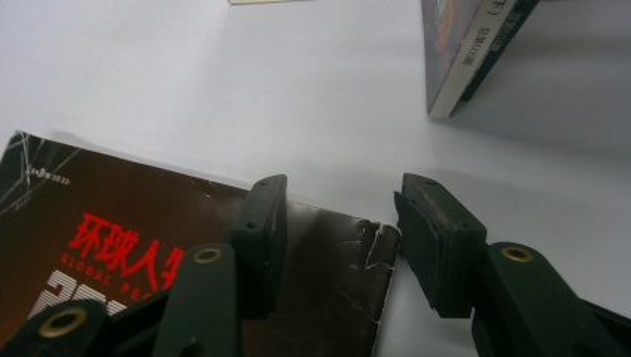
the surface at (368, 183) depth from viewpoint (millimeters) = 118
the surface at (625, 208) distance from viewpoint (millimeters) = 92
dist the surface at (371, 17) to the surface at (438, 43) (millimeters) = 47
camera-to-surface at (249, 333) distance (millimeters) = 94
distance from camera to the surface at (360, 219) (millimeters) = 113
